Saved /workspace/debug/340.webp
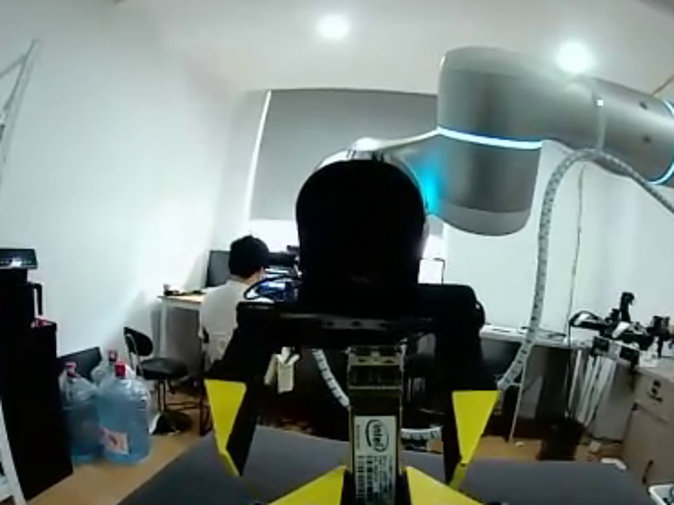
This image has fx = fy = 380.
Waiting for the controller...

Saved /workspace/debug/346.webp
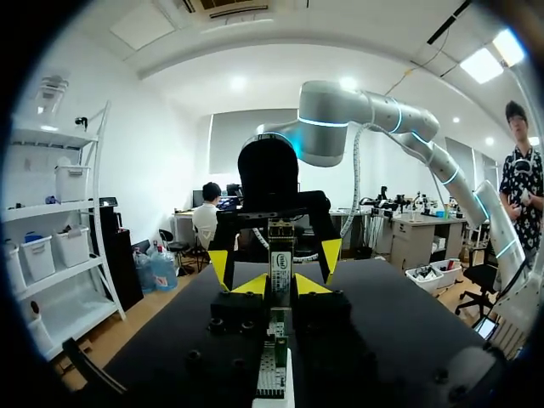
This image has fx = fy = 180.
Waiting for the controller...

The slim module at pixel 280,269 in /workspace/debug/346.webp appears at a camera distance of 0.3 ft.
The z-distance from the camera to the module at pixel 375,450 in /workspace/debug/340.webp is 0.3 ft.
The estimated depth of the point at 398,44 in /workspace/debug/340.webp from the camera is 7.8 ft.
